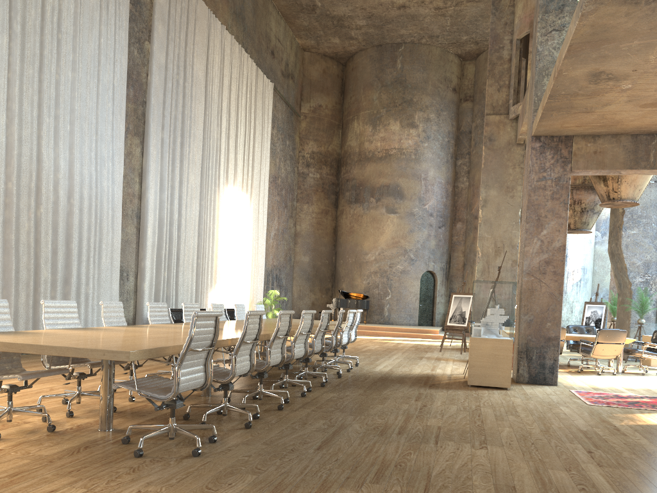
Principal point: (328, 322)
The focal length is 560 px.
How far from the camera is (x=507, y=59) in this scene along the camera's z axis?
50.7 feet

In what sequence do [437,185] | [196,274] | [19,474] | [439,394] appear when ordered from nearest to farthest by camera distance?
1. [19,474]
2. [439,394]
3. [196,274]
4. [437,185]

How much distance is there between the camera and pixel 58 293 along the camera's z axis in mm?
9857

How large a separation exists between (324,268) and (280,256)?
3.01 metres

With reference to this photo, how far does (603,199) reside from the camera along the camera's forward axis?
1282cm

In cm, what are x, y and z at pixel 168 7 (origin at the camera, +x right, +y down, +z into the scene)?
(-368, -725, 1297)

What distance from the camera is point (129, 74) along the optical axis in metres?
11.9

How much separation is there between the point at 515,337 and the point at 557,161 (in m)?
2.85

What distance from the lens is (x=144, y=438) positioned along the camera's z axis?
388cm

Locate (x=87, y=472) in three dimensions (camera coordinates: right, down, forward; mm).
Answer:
(-1499, 929, 3508)

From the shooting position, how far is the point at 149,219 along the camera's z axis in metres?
12.6

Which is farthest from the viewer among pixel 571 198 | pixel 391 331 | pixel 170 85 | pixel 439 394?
pixel 391 331

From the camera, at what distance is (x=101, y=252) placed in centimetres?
1103

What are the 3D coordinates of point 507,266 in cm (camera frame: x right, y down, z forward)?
(493, -156, 1550)

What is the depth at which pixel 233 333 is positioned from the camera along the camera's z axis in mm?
5781

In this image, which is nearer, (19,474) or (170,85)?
(19,474)

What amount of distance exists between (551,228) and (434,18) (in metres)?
15.1

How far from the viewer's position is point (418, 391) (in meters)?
7.53

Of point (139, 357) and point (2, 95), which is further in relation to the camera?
point (2, 95)

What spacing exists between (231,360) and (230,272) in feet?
41.5

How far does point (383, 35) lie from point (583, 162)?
52.5ft

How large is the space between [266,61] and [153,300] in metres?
10.8
